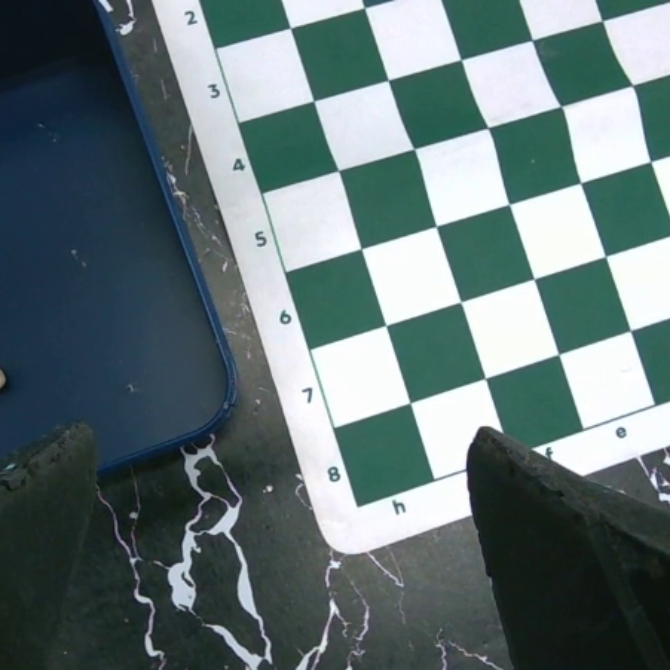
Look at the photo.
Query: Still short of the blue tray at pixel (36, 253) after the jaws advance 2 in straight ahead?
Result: Yes.
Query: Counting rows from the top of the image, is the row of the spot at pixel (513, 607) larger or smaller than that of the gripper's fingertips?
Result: Larger.
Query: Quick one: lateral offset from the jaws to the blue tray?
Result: 4.4 in left.
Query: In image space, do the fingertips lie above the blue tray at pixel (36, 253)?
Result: No.
